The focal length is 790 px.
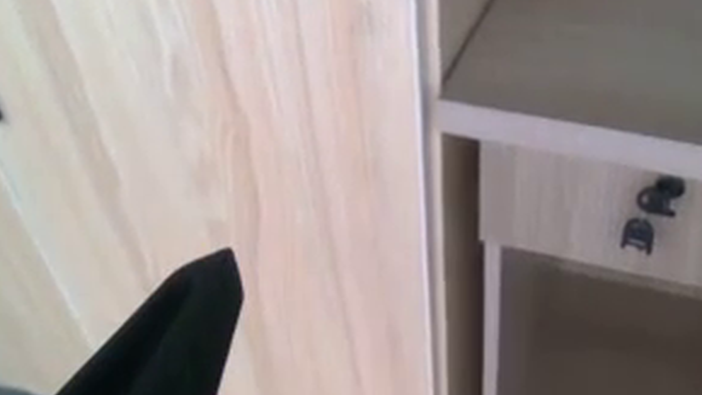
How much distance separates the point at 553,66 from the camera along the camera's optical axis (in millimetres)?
603

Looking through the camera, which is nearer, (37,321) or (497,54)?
(497,54)

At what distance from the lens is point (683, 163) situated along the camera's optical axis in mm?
530

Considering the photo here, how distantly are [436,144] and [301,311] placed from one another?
0.867 ft

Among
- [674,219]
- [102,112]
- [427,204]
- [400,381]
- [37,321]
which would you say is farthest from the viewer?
[37,321]

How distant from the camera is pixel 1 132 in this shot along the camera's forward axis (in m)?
0.781

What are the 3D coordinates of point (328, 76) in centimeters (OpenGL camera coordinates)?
(-1.5, 8.6, -60.4)

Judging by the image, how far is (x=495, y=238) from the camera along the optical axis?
656 millimetres

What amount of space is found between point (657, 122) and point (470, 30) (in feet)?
0.553

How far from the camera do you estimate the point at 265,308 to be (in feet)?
2.655

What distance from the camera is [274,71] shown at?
61.8 centimetres

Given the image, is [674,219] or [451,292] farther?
[451,292]

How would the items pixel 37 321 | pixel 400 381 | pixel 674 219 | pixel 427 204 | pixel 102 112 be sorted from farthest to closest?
pixel 37 321 > pixel 400 381 > pixel 102 112 > pixel 427 204 > pixel 674 219

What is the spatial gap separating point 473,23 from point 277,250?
268 millimetres

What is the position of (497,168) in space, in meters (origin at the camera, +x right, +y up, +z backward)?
(0.112, 0.022, -0.607)

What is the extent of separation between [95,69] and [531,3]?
1.160ft

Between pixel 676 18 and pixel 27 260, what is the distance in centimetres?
69.8

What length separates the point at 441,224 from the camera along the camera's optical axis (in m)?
0.658

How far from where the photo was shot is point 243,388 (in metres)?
0.922

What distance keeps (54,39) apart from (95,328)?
0.381m

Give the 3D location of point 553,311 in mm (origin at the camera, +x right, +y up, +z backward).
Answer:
(282, -160, -1087)

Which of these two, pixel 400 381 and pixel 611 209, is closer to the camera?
pixel 611 209

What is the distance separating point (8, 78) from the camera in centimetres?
73.2
